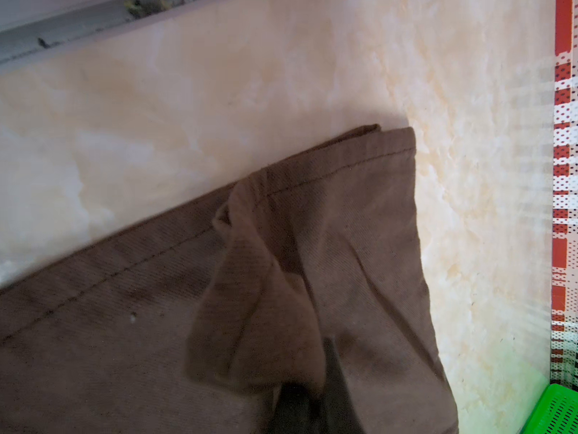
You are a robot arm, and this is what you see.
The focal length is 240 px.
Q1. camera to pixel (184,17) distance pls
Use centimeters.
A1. 10

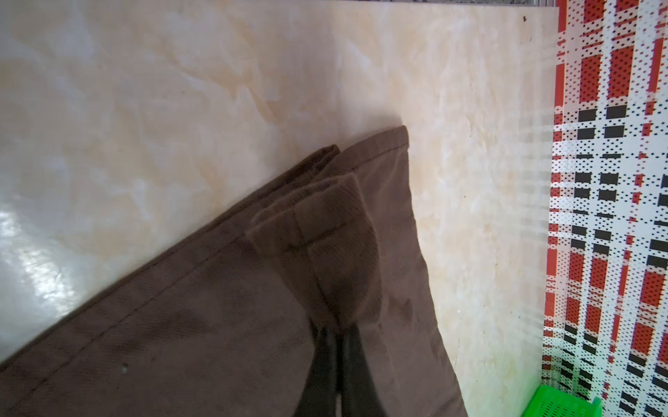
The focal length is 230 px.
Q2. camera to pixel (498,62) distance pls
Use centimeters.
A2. 28

